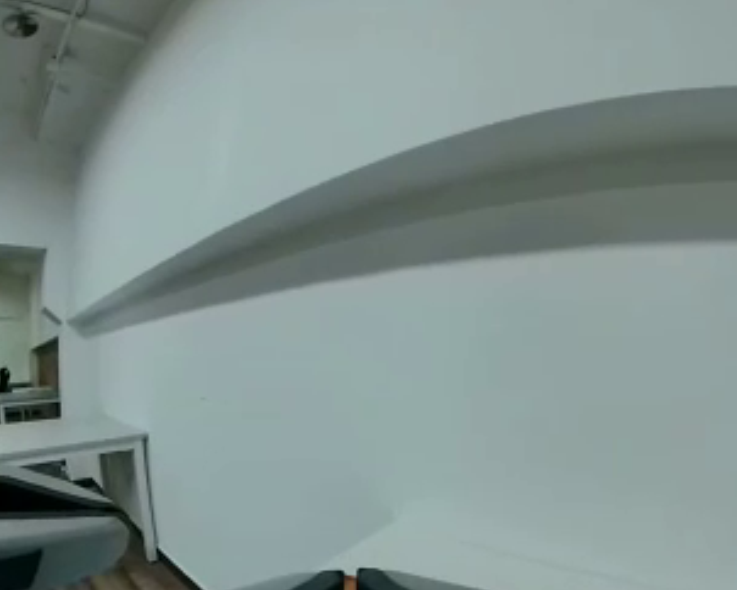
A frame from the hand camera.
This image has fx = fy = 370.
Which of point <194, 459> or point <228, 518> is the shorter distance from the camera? point <228, 518>
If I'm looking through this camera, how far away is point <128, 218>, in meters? 1.57
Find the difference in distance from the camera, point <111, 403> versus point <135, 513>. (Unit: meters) 0.44
